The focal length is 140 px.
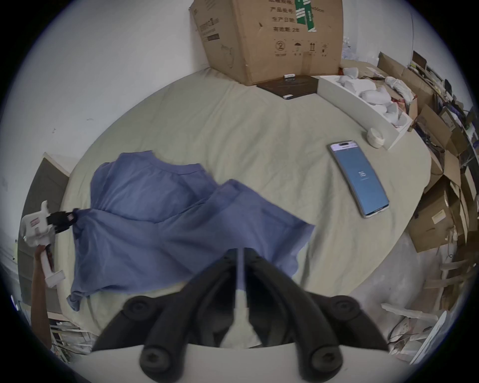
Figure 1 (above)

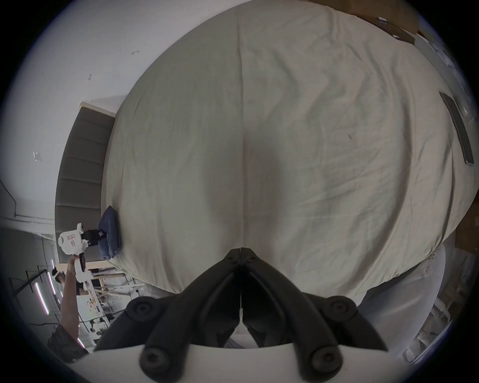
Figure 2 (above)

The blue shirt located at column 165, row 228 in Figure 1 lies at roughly twenty-two centimetres from the camera.
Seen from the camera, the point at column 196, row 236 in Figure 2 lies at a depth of twenty centimetres.
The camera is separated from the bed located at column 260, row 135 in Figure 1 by twenty-eight centimetres.
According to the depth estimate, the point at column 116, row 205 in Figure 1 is twenty-seven centimetres from the camera.
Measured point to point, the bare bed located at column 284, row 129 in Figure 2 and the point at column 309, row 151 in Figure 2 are four centimetres apart.
